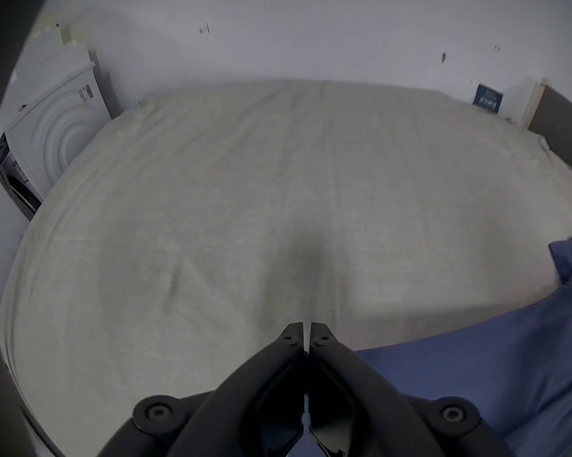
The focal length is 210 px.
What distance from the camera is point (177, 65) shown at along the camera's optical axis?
0.714 metres

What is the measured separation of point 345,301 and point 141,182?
0.401 metres

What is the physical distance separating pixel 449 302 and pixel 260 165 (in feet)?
1.066

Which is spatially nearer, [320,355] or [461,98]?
[320,355]

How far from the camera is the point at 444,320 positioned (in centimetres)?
17.3

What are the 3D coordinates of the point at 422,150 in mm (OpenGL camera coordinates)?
(265, 156, -345)

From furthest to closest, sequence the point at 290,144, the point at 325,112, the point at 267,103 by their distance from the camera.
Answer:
1. the point at 267,103
2. the point at 325,112
3. the point at 290,144

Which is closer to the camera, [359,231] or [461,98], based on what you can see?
[359,231]

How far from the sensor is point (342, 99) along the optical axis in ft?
1.665

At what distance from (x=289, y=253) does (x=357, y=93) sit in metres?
0.578

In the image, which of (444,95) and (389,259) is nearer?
(389,259)

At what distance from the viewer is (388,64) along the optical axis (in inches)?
24.54

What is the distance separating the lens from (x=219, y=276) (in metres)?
0.226

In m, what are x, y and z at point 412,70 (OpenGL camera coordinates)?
(0.497, 0.657, -0.610)

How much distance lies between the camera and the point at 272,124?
1.375 feet

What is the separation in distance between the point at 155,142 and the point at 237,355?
502 millimetres

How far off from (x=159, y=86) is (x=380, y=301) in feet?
4.006

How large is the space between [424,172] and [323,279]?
262mm

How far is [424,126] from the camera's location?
1.344 feet

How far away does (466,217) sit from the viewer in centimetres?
24.5

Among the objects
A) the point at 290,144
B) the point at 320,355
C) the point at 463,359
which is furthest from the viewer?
the point at 290,144

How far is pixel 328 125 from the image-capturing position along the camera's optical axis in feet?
1.325

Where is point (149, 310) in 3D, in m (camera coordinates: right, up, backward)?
(-0.160, -0.093, -0.206)
